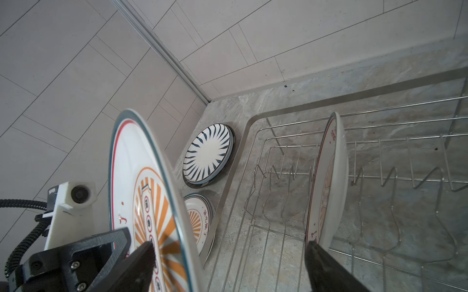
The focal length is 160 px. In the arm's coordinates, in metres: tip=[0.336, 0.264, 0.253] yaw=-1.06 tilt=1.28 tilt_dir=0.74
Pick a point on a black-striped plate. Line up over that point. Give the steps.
Black-striped plate: at (207, 154)
Where the gripper would land: (325, 289)
Gap right in the picture ≈ -0.226 m
Gap up in the picture ≈ 0.334 m
Picture right, in the arm's axes = (cos(yaw), sin(yaw)) = (cos(-1.06), sin(-1.06)) = (0.489, -0.872)
Picture up, in the arm's axes = (-sin(yaw), cos(yaw)) = (0.872, 0.489)
Move = gap right · picture right + gap up · picture up = -0.226 · (0.489, -0.872) + 0.334 · (0.872, 0.489) = (0.181, 0.360) m
Target = tip + move = (0.336, 0.264) + (0.181, 0.360) = (0.517, 0.624) m
Distance to move = √(0.181² + 0.360²) = 0.403 m
Lined up already (within 0.02 m)? 0.403 ≥ 0.02, so no
